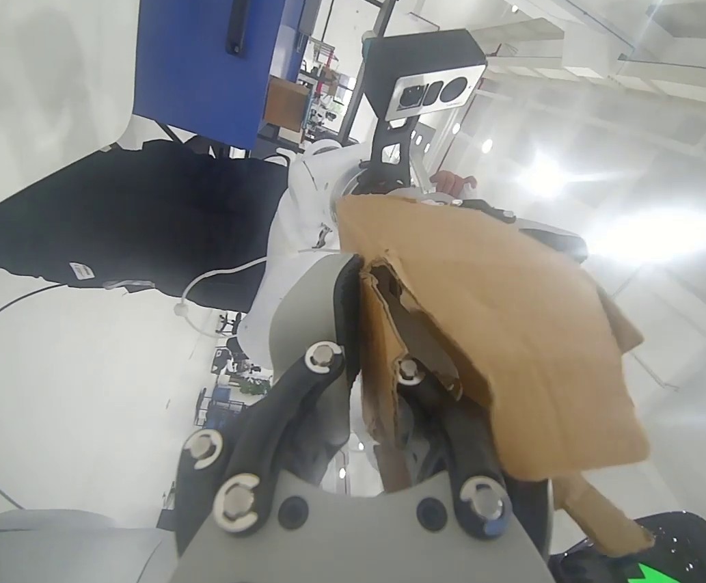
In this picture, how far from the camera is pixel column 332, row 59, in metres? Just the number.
5.196
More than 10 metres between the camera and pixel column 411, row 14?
No
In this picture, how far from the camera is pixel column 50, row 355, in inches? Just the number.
66.7
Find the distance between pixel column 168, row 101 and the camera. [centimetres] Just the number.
49.0
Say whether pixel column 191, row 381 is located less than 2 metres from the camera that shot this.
No
